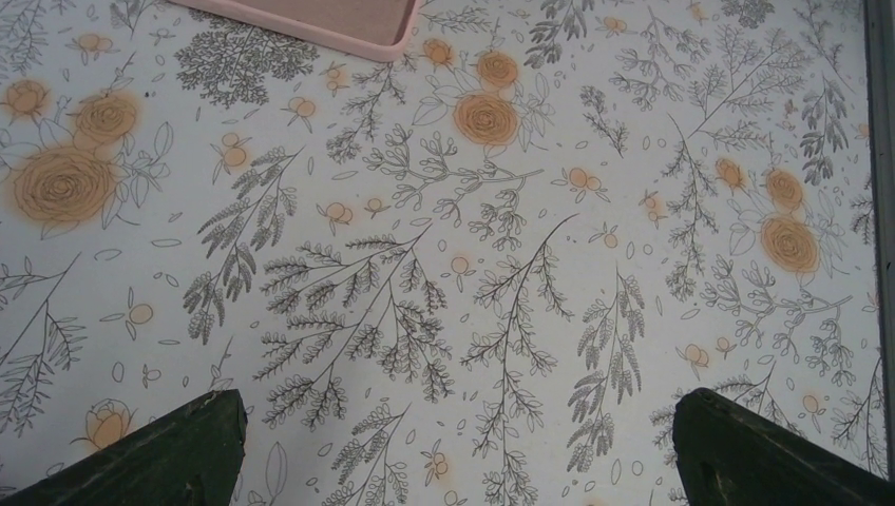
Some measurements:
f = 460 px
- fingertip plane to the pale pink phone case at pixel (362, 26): 24.1 cm
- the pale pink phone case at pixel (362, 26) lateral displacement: 5.9 cm to the left
